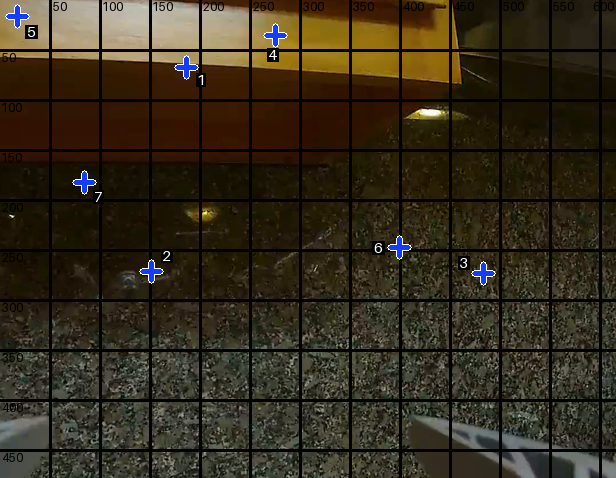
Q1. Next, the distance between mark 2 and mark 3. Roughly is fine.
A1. Measured point to point, mark 2 and mark 3 are 19 inches apart.

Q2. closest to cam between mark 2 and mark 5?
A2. When mark 2 and mark 5 are compared by distance to the camera, the closer is mark 5.

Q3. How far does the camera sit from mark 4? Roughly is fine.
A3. Mark 4 is at a depth of 17 inches.

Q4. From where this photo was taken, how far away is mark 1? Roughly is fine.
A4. From the lens, mark 1 is about 16 inches away.

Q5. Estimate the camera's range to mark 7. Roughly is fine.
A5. In camera coordinates, mark 7 has a depth of 24 inches.

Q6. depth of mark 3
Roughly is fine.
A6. The camera's distance to mark 3 comes out to 32 inches.

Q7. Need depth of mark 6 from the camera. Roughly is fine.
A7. From where the picture was taken, mark 6 is about 30 inches away.

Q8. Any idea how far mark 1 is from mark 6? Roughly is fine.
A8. Taking depth into account, mark 1 and mark 6 are 17 inches apart.

